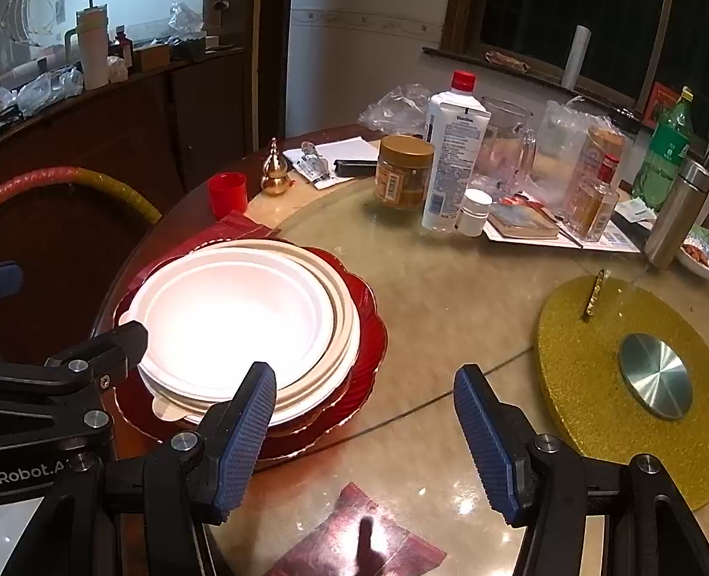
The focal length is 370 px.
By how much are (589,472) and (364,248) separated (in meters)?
0.390

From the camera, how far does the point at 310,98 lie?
1.761 metres

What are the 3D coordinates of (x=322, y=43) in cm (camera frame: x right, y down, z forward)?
(-16.4, -121.4, 153.7)

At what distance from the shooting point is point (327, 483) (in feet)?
0.799

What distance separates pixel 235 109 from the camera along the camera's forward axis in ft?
4.472

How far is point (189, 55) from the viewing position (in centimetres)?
99.9

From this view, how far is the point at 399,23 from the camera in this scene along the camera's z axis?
1332 mm

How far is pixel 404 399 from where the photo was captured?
30.3 centimetres

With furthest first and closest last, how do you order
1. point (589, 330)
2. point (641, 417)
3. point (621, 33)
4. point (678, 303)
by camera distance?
point (621, 33)
point (678, 303)
point (589, 330)
point (641, 417)

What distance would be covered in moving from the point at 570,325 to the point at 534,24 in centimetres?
153.7

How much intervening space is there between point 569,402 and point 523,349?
8.3 centimetres

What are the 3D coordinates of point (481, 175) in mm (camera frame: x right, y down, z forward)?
(181, -160, 488)

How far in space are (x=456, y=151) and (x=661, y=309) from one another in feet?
1.204

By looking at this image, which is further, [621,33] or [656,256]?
[621,33]

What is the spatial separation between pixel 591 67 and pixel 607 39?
6.57 inches

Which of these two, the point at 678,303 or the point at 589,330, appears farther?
the point at 678,303

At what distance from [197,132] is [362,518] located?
137.6cm

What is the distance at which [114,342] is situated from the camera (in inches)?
4.48

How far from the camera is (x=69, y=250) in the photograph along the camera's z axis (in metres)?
0.804

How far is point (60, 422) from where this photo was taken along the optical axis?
0.232ft

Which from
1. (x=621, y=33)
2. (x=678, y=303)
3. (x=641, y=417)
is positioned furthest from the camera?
(x=621, y=33)

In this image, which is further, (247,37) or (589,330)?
(247,37)

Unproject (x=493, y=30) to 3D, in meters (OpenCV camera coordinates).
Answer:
(0.614, -1.150, 1.267)
